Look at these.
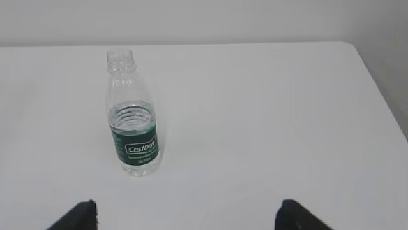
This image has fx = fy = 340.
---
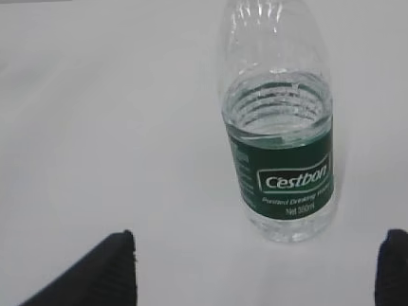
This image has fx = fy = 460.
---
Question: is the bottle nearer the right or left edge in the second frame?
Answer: Right

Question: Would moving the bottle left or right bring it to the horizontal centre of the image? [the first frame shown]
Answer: Right

